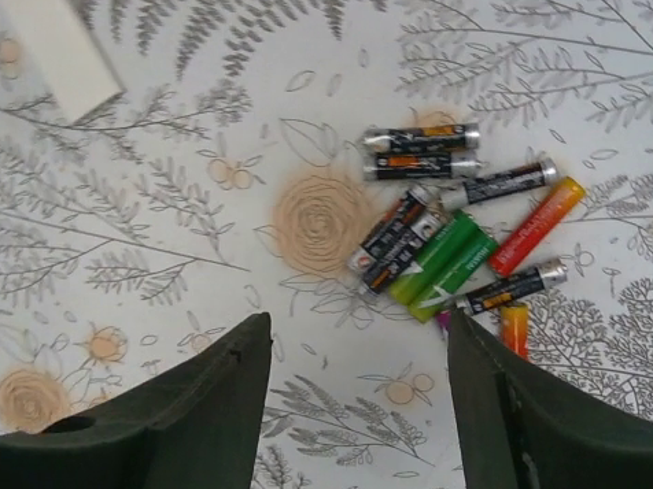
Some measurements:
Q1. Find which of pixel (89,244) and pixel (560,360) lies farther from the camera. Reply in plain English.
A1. It's pixel (89,244).

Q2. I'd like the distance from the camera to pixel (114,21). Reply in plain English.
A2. Approximately 226 mm.

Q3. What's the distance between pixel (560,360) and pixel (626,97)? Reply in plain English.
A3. roughly 103 mm

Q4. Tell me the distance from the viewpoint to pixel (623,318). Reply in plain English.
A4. I'd say 200 mm.

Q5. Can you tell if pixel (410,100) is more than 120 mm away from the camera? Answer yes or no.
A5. yes

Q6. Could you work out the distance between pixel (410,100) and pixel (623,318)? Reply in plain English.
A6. They're about 118 mm apart.

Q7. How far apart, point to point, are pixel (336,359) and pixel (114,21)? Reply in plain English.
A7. I'd say 166 mm.

